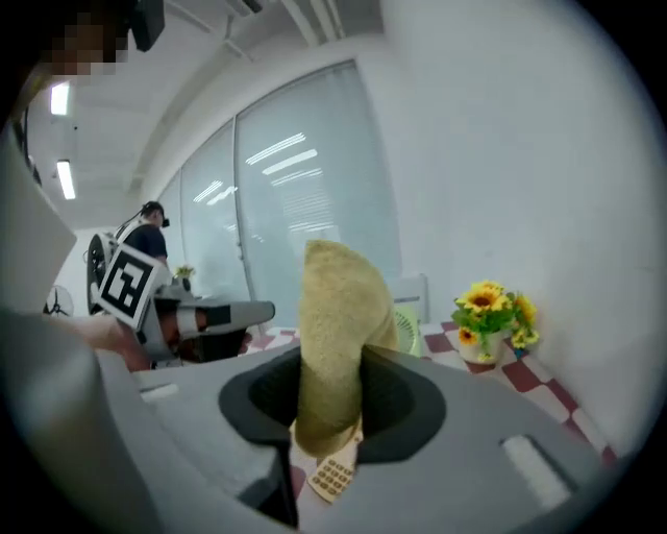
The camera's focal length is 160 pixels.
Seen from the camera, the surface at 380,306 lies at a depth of 10.1 centimeters.
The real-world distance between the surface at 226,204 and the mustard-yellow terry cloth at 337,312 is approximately 139.6 centimeters.
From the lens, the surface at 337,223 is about 85.8 centimeters away.
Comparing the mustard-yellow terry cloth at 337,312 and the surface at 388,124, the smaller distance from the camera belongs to the mustard-yellow terry cloth at 337,312.
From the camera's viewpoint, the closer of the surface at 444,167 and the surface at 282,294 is the surface at 444,167.
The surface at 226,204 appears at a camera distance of 106.3 centimeters.
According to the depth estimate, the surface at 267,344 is 46.5 centimeters from the camera.
